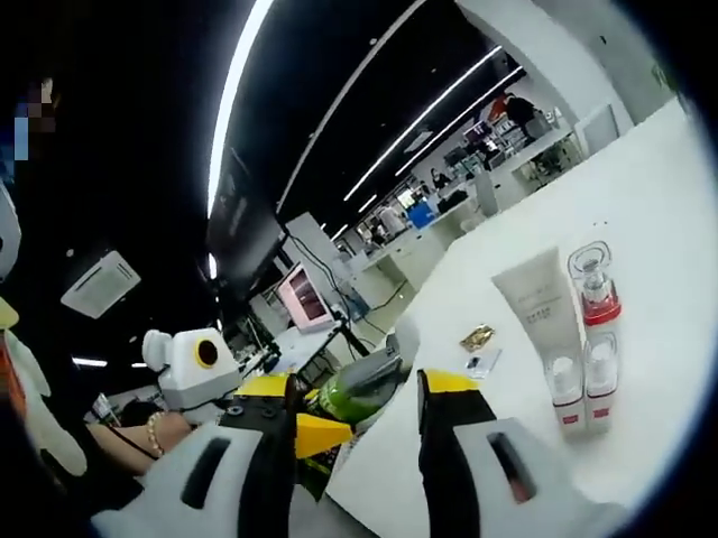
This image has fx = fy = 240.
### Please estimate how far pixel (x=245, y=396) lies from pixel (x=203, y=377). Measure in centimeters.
That's roughly 11.3 centimeters.

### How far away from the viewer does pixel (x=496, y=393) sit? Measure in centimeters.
Pixel (x=496, y=393) sits about 25.4 centimeters away.

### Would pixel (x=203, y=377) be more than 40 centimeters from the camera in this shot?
No.

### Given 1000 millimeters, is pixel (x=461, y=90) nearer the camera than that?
No.

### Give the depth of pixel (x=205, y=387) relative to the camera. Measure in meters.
Somewhere near 0.149 meters.

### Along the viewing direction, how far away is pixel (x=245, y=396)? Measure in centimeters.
Approximately 8.0 centimeters.

